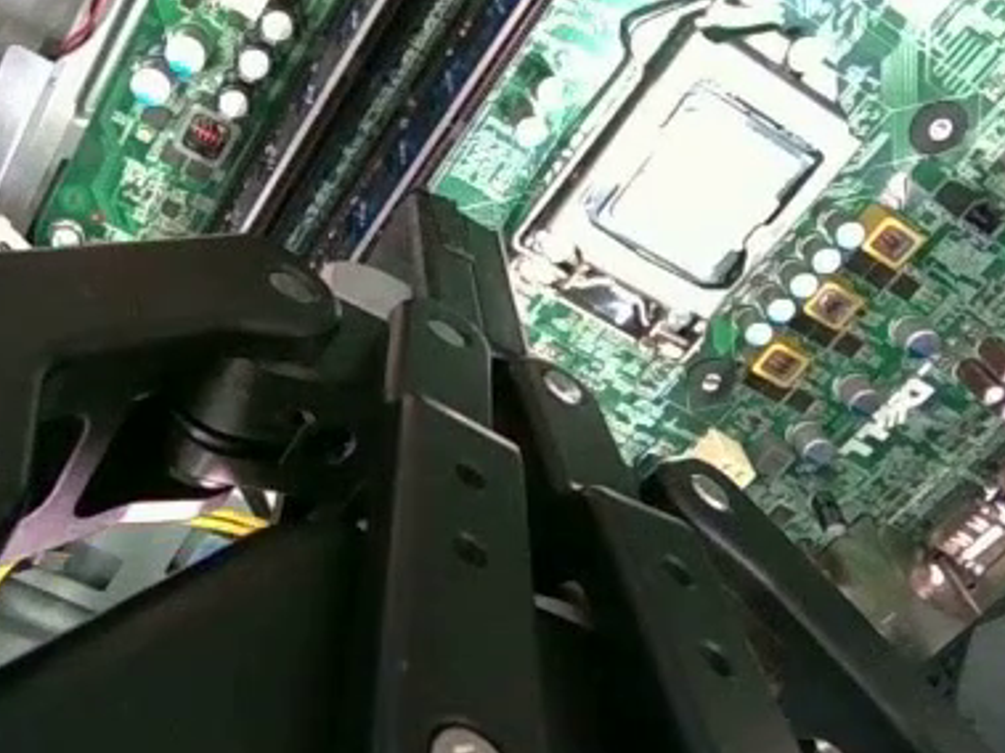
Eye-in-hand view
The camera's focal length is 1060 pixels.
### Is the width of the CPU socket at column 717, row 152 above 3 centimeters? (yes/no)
yes

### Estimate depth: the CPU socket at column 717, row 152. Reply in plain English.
22.0 centimeters.

